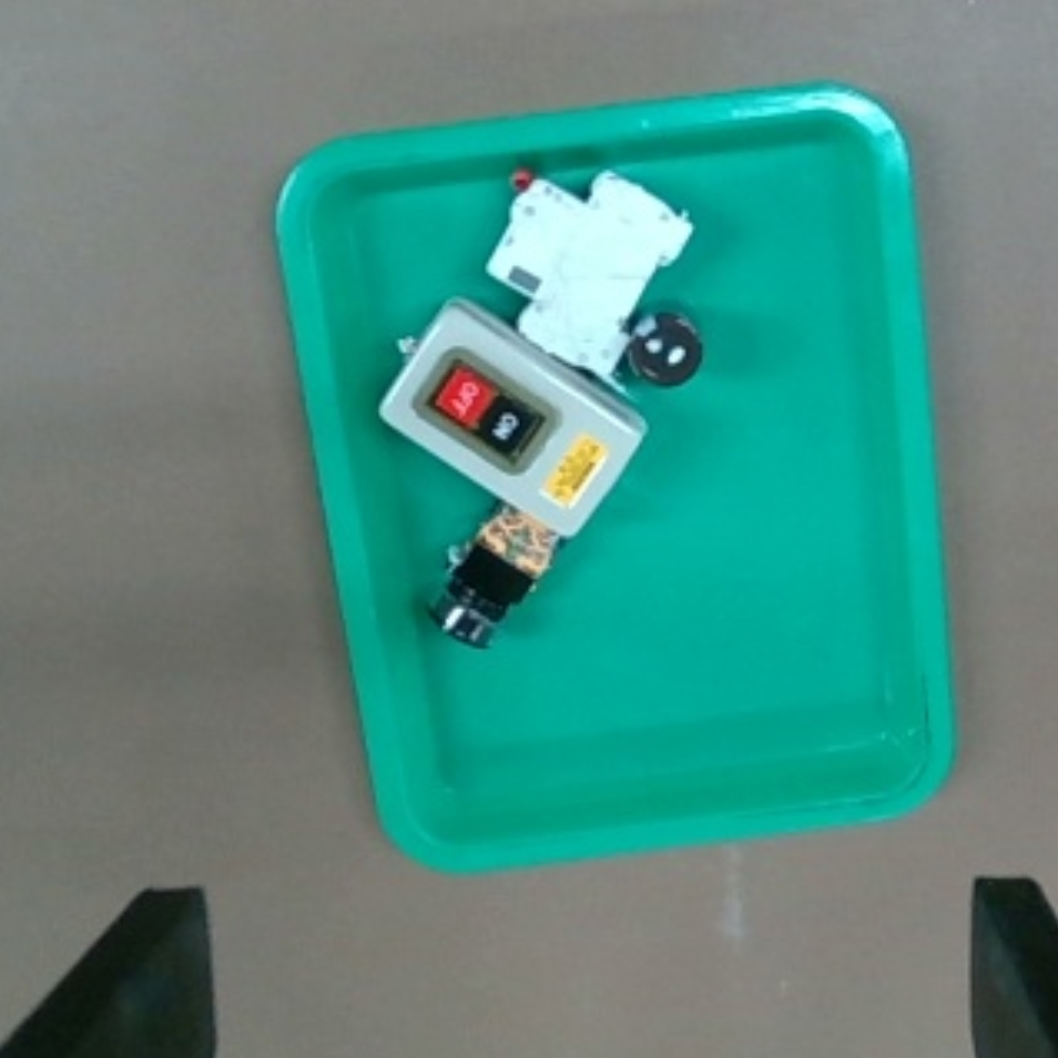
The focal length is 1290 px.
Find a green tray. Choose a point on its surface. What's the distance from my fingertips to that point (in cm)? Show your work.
Where the fingertips would meet: at (598, 907), depth ~ 16.4 cm
Green tray: at (723, 670), depth ~ 60.4 cm
Ahead = object depth - fingertip depth = 60.4 - 16.4 = 44.0 cm
Right of the fingertips ~ 3.1 cm
Down from the fingertips ~ 5.5 cm
Total distance = sqrt(ahead**2 + right**2 + down**2) = sqrt(44.0**2 + 3.1**2 + 5.5**2) = 44.5 cm
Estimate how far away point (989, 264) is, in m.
0.573
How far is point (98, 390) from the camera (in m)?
0.567
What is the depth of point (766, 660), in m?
0.604
